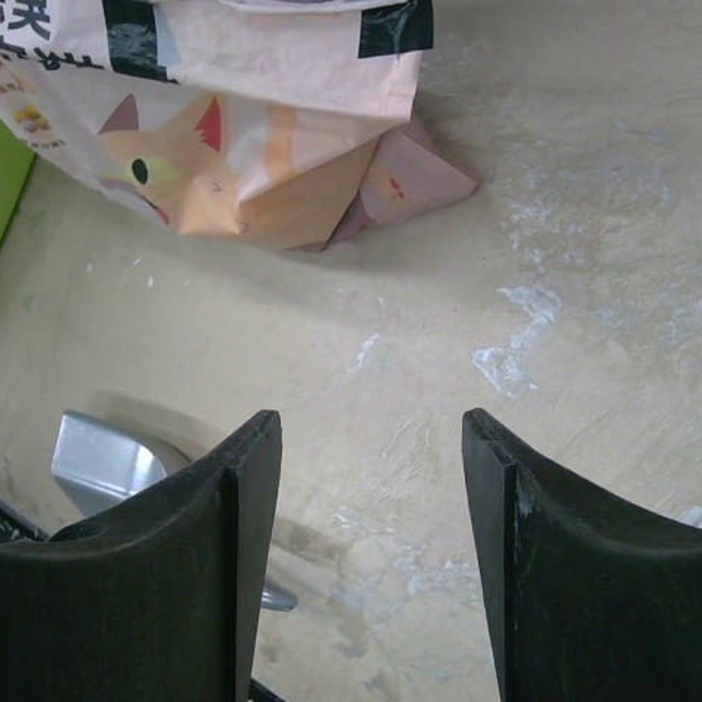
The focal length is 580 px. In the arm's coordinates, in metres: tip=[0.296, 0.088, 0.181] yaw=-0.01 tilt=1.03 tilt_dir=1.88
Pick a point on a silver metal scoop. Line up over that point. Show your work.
Silver metal scoop: at (104, 464)
Going straight down, the gripper lands at: (526, 404)
Error right in the picture ≈ -0.297 m
Error up in the picture ≈ -0.045 m
Picture right, in the arm's axes = (cos(yaw), sin(yaw)) = (cos(-0.01), sin(-0.01)) = (1.000, -0.010)
Picture up, in the arm's axes = (-sin(yaw), cos(yaw)) = (0.010, 1.000)
Move = error right × picture right + error up × picture up = -0.297 × (1.000, -0.010) + (-0.045) × (0.010, 1.000) = (-0.297, -0.042) m
New position = tip + move = (0.296, 0.088) + (-0.297, -0.042) = (-0.001, 0.046) m
Length of the move = √((-0.297)² + (-0.042)²) = 0.300 m
Lined up before moving (within 0.02 m)? 0.300 ≥ 0.02, so no
